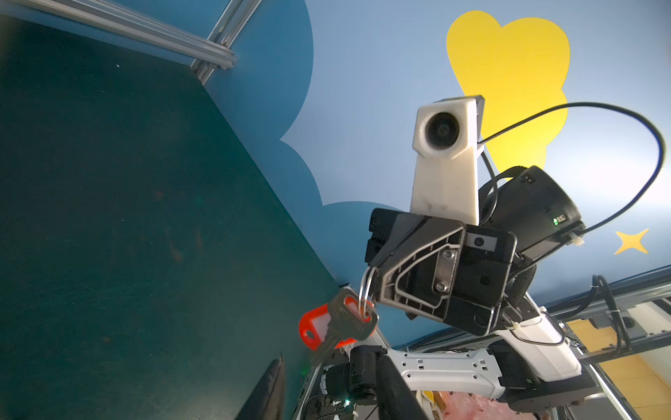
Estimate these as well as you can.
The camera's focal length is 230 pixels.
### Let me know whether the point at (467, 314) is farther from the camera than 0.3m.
No.

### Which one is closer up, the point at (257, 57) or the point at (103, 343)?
The point at (103, 343).

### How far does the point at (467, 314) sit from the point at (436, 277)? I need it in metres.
Approx. 0.034m.

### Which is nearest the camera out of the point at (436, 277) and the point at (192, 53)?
The point at (436, 277).

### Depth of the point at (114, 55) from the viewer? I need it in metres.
Approx. 0.439m.

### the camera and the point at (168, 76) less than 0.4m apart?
No.

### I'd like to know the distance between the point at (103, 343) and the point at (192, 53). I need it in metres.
Approx. 0.541m.

